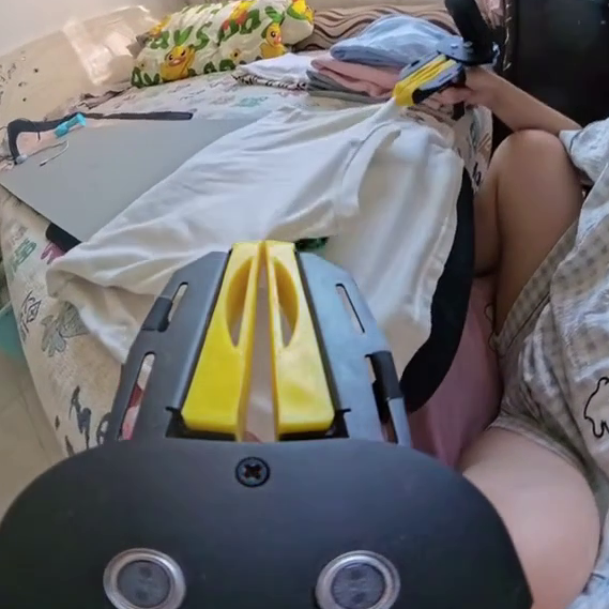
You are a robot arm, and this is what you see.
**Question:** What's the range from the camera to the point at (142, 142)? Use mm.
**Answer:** Approximately 676 mm.

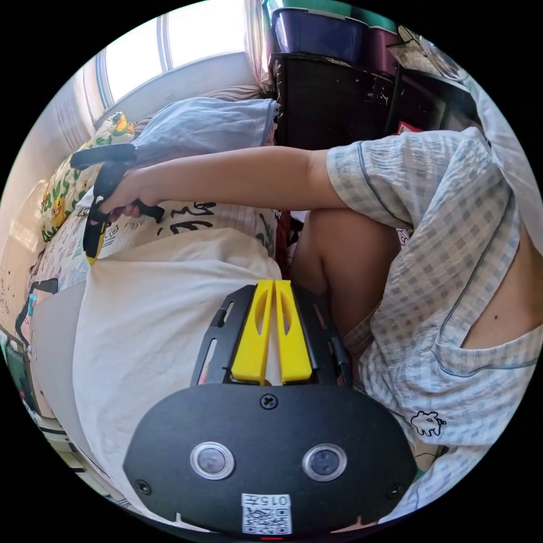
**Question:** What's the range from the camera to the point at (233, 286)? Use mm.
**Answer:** Approximately 192 mm.

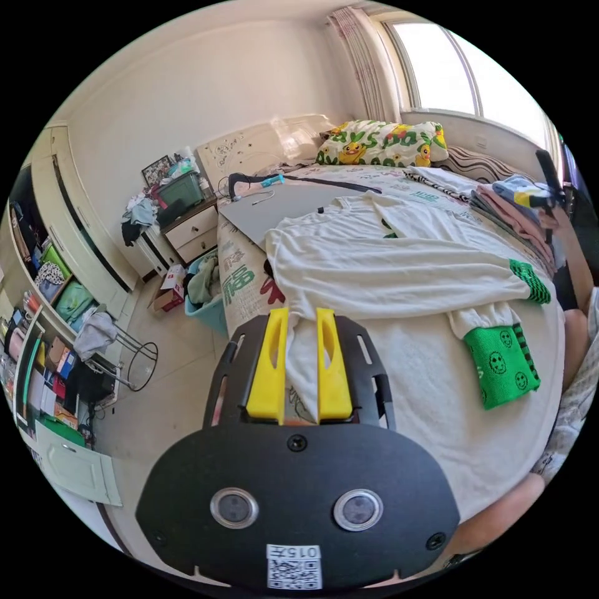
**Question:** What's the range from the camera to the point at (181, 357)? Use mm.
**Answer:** Approximately 1002 mm.

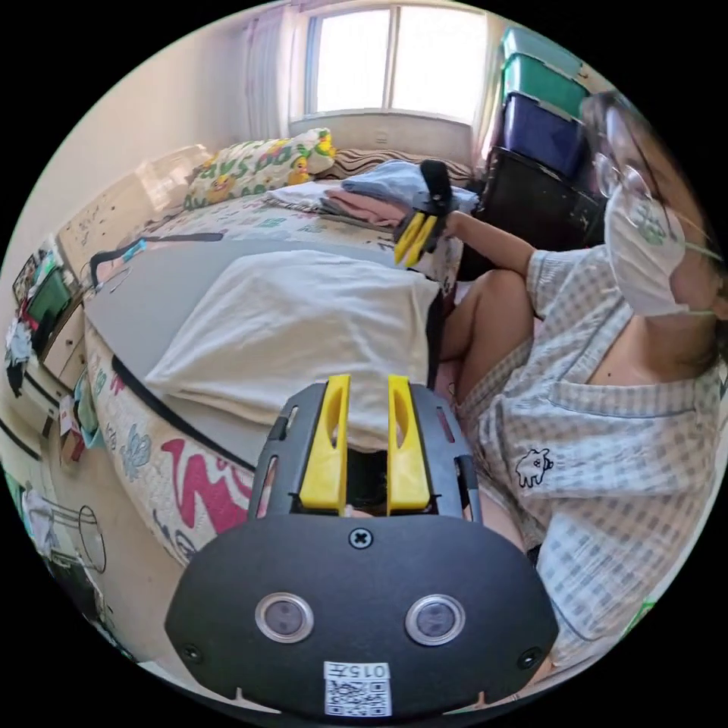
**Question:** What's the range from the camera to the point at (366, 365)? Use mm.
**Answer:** Approximately 275 mm.

